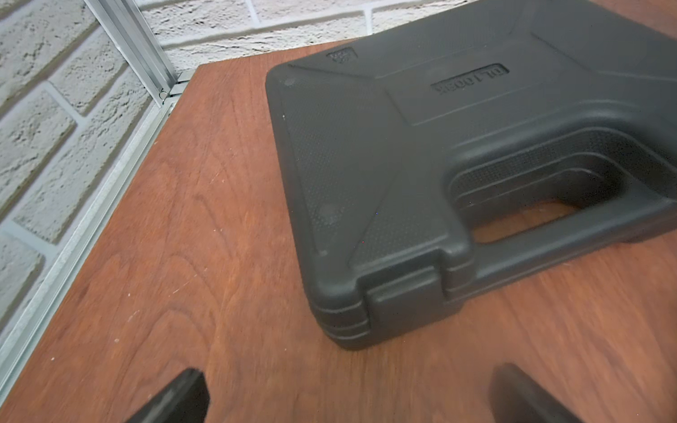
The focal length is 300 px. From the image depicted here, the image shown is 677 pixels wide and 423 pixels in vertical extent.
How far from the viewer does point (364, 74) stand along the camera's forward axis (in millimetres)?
205

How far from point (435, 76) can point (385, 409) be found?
176mm

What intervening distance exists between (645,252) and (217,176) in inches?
12.06

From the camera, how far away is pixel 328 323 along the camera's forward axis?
0.125 m

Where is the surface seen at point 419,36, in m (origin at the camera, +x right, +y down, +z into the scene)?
(0.061, -0.122, 0.218)

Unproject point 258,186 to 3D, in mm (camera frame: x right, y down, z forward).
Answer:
(-67, -20, 259)

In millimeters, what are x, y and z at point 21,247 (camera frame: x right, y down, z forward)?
(-271, 28, 273)

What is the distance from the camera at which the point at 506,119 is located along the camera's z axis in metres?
0.151

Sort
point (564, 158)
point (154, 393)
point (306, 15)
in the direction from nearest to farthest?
point (564, 158), point (154, 393), point (306, 15)

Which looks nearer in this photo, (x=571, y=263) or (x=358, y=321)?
(x=358, y=321)

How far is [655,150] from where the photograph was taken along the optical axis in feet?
0.414

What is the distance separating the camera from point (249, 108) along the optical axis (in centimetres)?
33.0

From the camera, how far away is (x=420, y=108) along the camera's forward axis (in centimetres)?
17.1

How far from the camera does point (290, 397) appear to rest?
6.23 inches

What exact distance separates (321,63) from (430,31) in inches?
3.31

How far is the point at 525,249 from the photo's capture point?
0.442 ft

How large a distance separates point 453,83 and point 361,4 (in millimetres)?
264

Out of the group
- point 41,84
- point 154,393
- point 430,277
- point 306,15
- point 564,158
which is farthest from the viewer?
point 306,15

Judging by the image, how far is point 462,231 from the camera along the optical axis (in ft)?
0.401

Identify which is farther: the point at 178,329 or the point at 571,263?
the point at 178,329

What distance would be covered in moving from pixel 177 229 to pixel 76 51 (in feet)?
0.780

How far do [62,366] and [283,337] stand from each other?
0.147 metres

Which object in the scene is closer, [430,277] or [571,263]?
[430,277]
